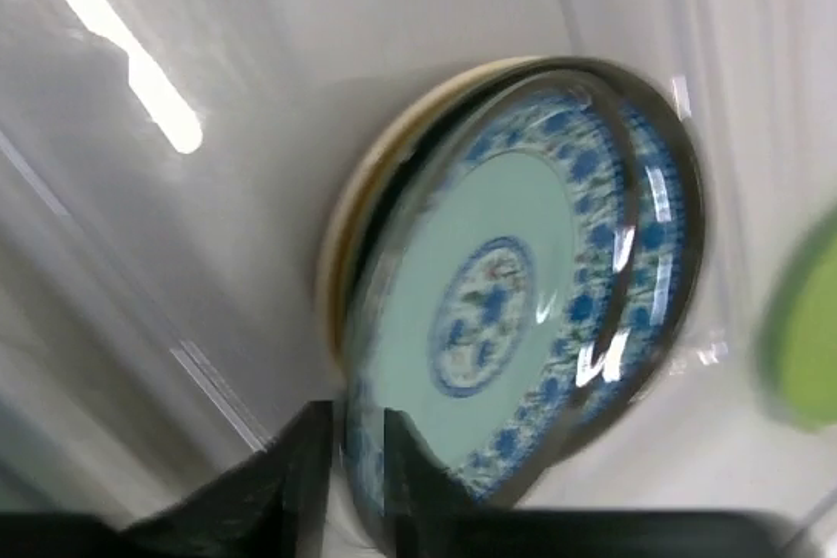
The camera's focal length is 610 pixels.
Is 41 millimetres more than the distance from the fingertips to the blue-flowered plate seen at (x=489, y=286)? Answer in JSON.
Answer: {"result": false}
